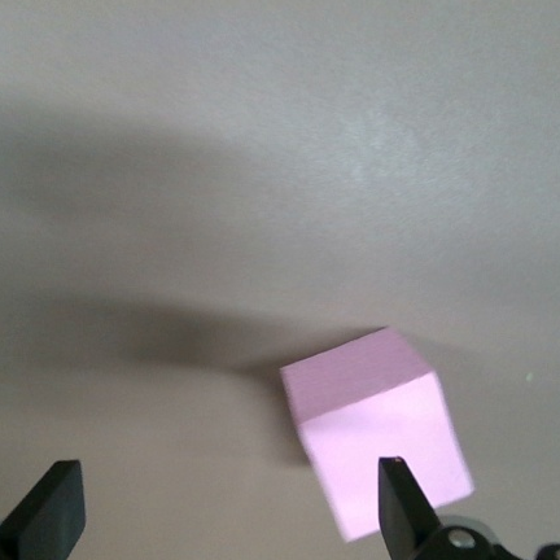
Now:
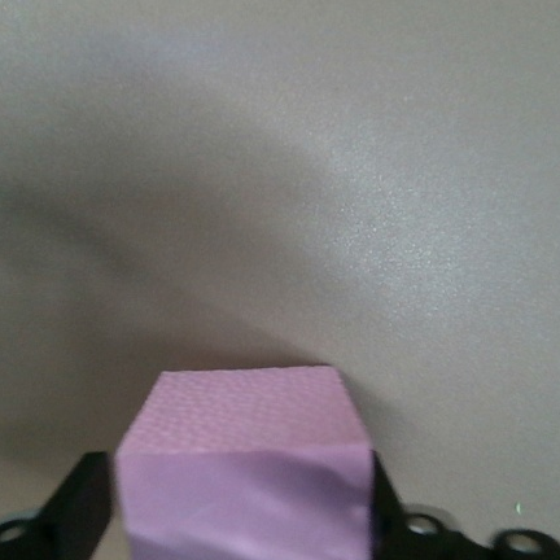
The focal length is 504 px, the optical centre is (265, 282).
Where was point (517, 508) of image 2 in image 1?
[529, 377]
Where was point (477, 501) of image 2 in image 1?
[501, 384]
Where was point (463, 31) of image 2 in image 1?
[401, 96]
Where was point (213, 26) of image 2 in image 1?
[240, 148]
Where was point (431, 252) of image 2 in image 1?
[423, 241]
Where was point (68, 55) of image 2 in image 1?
[154, 198]
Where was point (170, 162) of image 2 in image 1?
[240, 242]
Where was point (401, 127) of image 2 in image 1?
[380, 170]
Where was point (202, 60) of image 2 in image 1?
[240, 172]
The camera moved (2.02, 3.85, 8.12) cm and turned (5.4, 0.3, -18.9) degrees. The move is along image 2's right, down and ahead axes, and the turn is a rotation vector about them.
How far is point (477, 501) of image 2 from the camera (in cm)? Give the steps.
Same point in image 1: (501, 384)
Lens distortion: small
Corrected for the turn = (501, 384) rotated by (-5.4, -0.3, 18.9) degrees = (450, 507)
Parallax in x = 450 − 477 = -27 px
Pixels from centre = 450 − 265 = 185 px
Depth = (focal length × move right − pixels from centre × move ahead) / parallax = (504 × 2.02 − 185 × 8.12) / (-27) = (1018.08 − 1502.2) / (-27) = -484.12 / (-27) = 17.9 cm
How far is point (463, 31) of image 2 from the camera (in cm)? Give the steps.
Same point in image 1: (401, 96)
Lens distortion: small
Corrected for the turn = (401, 96) rotated by (-5.4, -0.3, 18.9) degrees = (439, 199)
Parallax in y = 199 − 31 = 168 px
Pixels from centre = 199 − 282 = -83 px
Depth = (focal length × move down − pixels from centre × move ahead) / parallax = (504 × 3.85 − (-83) × 8.12) / 168 = (1940.4 − (-673.96)) / 168 = 2614.36 / 168 = 15.6 cm
